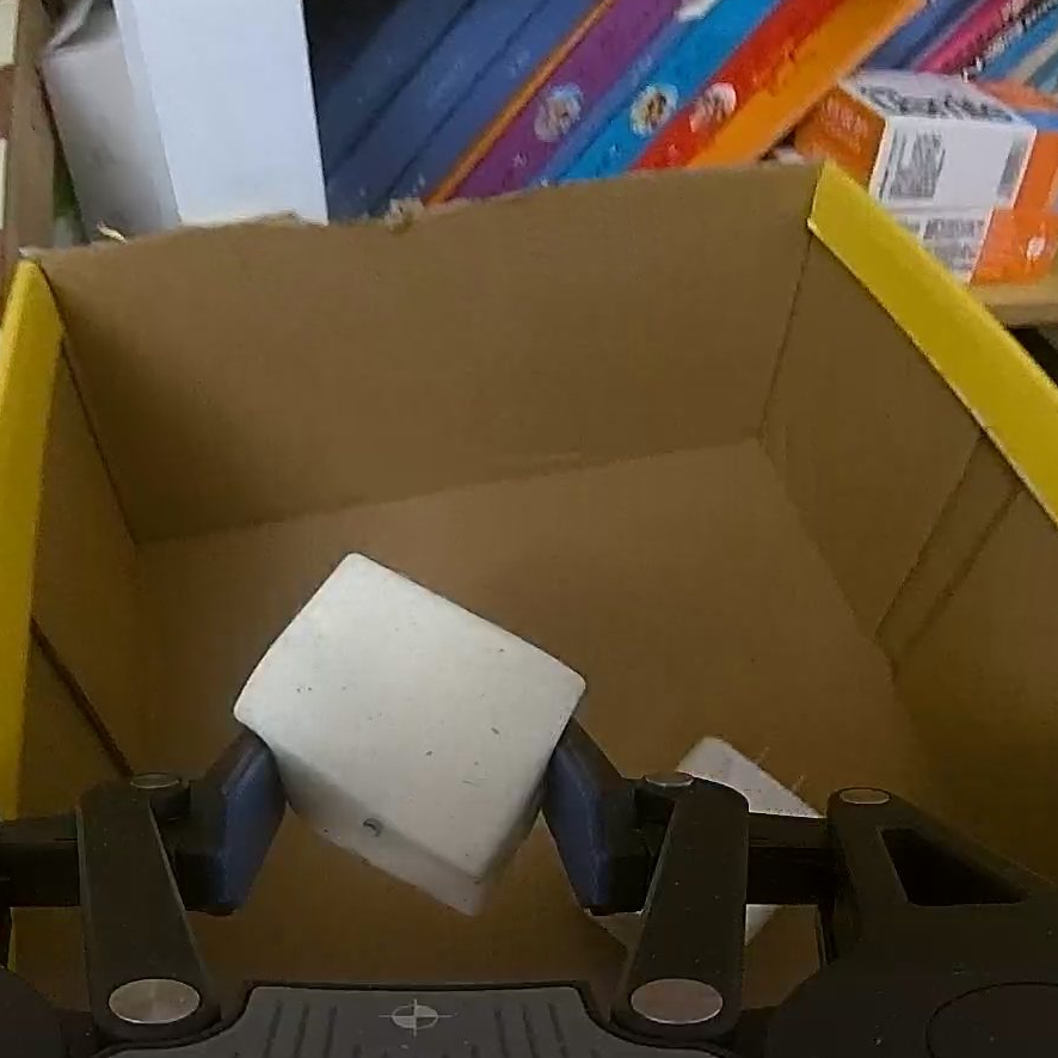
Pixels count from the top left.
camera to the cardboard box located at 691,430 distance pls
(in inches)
About 12.2 inches.
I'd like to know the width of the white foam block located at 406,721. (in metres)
Best guess: 0.050 metres.
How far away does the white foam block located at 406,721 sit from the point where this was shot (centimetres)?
The depth is 13.7 centimetres.
